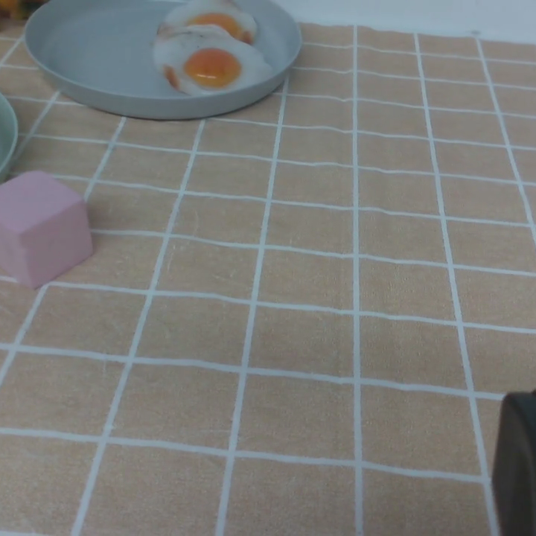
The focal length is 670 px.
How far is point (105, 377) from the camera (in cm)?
27.7
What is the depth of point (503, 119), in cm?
44.8
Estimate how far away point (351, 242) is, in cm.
34.8
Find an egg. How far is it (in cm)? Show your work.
Position in the image: (207, 64)
Edges: (157, 67), (257, 50)
Span in pixels = sqrt((257 - 157)^2 + (67 - 50)^2) = 101 px
Physical span: about 7.2 cm
Distance = focal length * physical span / span in pixels = 670 * 7.2 / 101 = 47.8 cm
